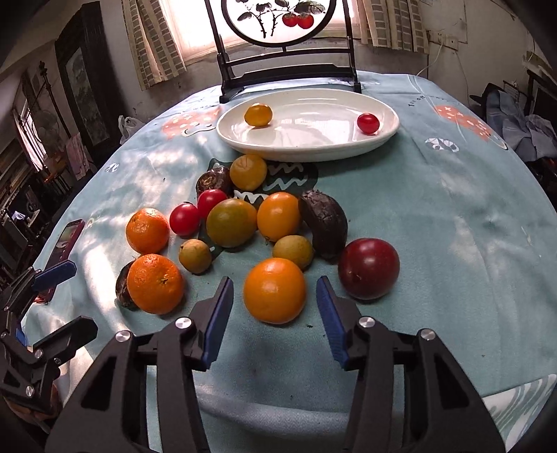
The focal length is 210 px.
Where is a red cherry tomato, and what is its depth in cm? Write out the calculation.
Position in the image: (209, 199)
Opposite edges: (198, 211), (219, 190)
Apparent size = √((219 − 198)² + (211 − 190)²) = 30 px
Actual size ≈ 2.7 cm
Distance = focal length × actual size / apparent size = 210 × 2.7 / 30 = 18.9 cm
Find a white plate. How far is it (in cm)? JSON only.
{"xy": [312, 126], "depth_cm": 28.7}
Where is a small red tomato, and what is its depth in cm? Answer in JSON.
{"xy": [184, 217], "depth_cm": 18.2}
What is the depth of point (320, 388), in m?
0.094
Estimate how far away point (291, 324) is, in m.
0.125
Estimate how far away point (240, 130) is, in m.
0.296
